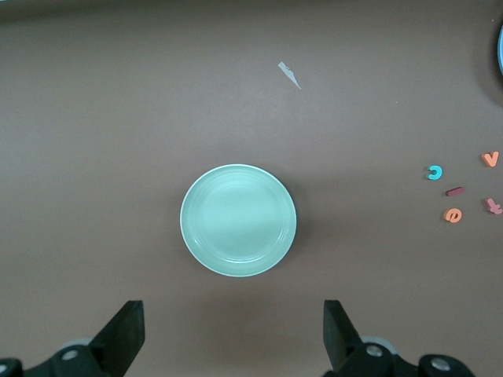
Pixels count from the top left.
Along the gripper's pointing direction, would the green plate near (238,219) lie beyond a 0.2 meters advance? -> yes
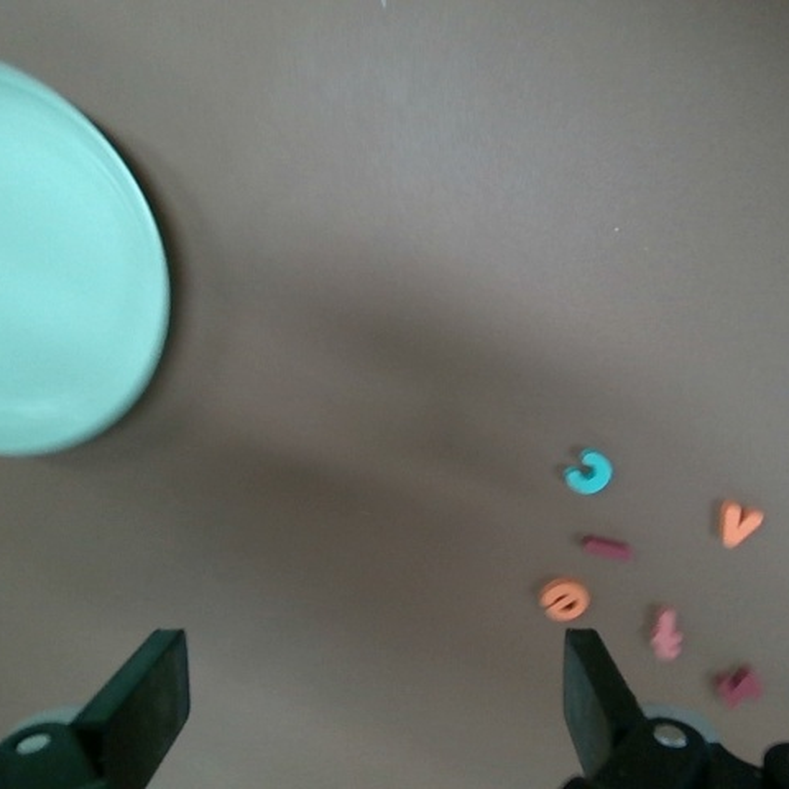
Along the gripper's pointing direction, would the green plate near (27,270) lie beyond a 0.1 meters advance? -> yes
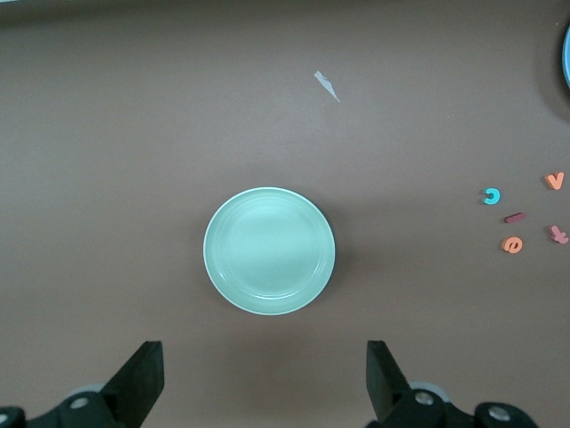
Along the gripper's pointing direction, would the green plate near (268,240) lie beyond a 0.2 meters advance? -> yes
